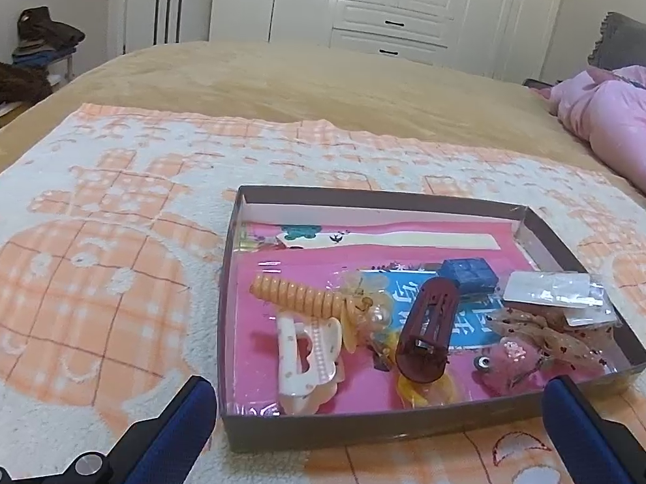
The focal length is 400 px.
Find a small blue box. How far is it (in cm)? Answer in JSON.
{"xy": [468, 274], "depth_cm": 31.6}
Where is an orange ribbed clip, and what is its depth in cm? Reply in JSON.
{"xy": [298, 297], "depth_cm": 23.8}
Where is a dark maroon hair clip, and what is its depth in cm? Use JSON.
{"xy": [429, 337], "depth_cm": 24.4}
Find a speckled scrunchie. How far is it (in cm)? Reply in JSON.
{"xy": [547, 336], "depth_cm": 27.4}
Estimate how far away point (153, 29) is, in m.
2.352
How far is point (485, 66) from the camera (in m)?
2.549
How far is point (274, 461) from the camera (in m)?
0.190
